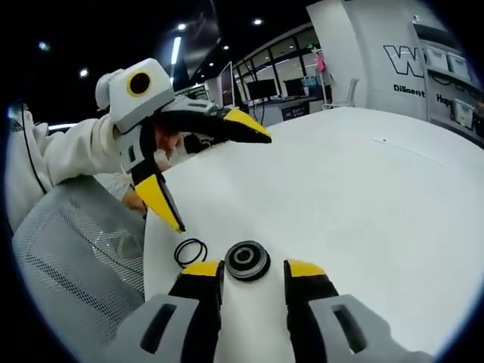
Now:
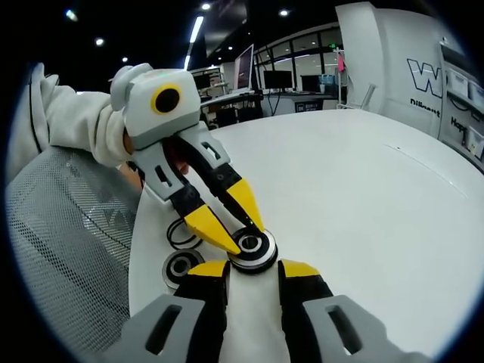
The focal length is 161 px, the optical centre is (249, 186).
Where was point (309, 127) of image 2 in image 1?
[296, 134]
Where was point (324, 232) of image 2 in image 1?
[315, 235]
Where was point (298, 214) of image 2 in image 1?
[289, 222]
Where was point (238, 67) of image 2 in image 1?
[220, 85]
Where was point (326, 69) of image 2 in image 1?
[307, 70]
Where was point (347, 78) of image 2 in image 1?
[329, 76]
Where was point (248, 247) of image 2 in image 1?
[242, 259]
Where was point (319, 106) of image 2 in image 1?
[306, 109]
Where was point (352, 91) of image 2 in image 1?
[335, 88]
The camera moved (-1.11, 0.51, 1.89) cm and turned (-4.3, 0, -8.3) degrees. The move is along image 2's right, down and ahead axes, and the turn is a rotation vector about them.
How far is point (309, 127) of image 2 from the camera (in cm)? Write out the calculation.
Match in image 1: (296, 134)
Lens distortion: too large to triangulate
Depth by eye ≈ 44.4 cm
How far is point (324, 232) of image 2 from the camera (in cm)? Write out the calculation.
Match in image 1: (315, 235)
Lens distortion: too large to triangulate
Depth by eye ≈ 14.2 cm
